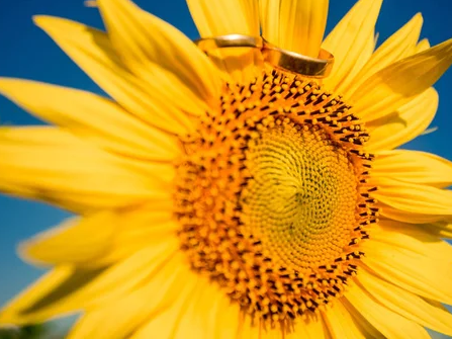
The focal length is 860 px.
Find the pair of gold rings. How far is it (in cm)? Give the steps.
Position in the image: (273, 54)
Edges: (196, 39), (331, 68)
Size in pixels = √((331 − 196)² + (68 − 39)²) = 138 px
True size ≈ 4.3 cm
Distance = focal length × true size ÷ size in pixels = 860 × 4.3 ÷ 138 = 26.8 cm
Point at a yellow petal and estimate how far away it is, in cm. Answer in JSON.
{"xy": [84, 287], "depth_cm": 22.0}
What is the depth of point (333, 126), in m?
0.284
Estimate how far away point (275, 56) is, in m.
0.266
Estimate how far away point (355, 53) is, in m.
0.304
